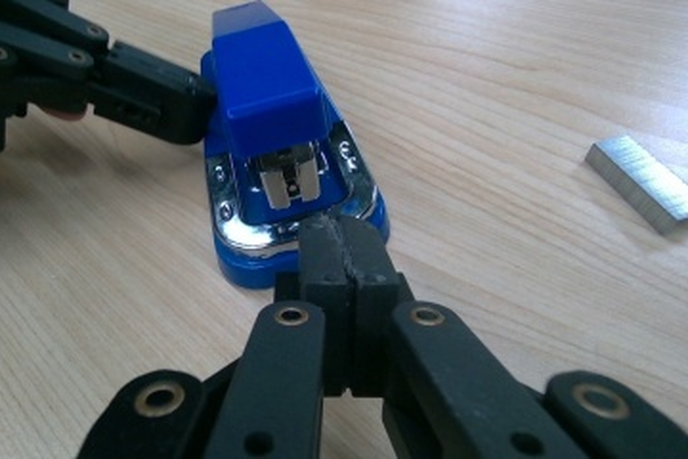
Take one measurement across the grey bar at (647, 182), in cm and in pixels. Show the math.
Physical size ≈ 1.5 cm
Edge pixels: (630, 204), (662, 165)
Size in the image = √((662 - 630)² + (204 - 165)²) = 50 px
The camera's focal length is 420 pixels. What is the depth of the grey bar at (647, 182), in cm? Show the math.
Distance = focal length · physical size / size in the image = 420 · 1.5 / 50 = 12.6 cm
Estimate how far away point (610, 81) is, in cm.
16.9
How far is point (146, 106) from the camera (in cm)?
14.3
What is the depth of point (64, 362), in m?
0.128
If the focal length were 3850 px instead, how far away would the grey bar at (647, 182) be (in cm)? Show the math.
Distance = focal length · physical size / size in the image = 3850 · 1.5 / 50 = 115.5 cm
